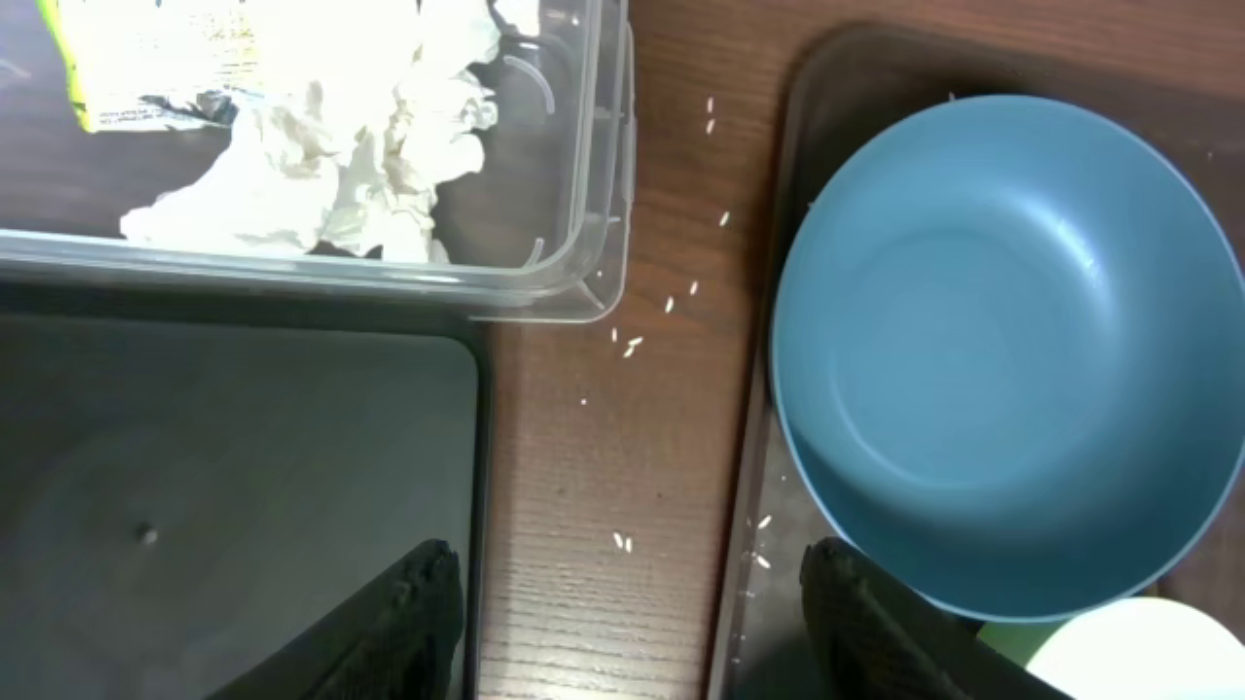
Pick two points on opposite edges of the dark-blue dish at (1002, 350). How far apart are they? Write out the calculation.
Actual size ≈ 20.2 cm
Edge pixels: (1007, 98), (1007, 621)
Size in the image = 621 - 98 = 523 px
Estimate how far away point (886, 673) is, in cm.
6.9
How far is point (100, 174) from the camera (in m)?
0.246
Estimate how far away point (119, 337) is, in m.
0.244
